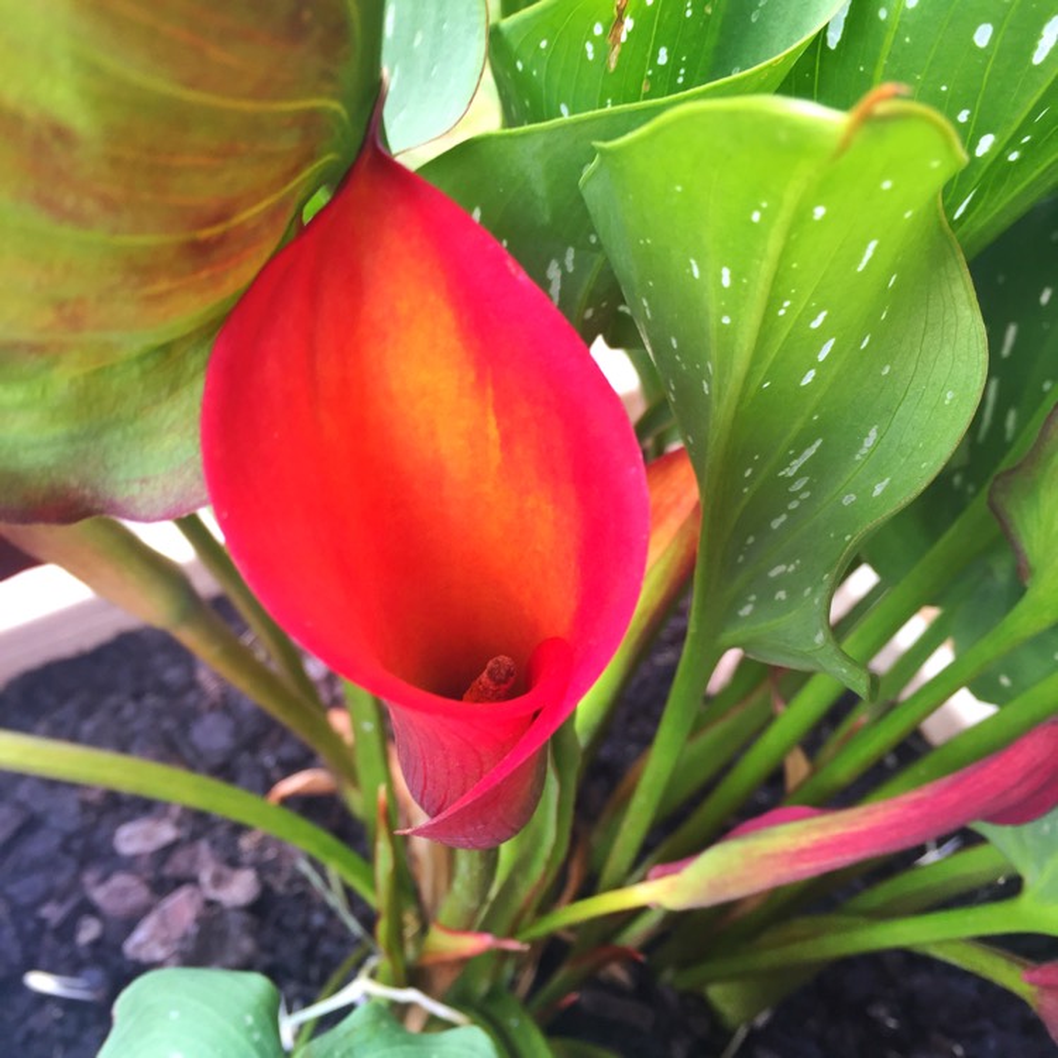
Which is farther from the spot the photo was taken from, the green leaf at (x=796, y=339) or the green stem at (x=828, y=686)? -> the green stem
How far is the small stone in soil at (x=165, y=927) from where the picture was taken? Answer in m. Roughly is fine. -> approximately 0.40m
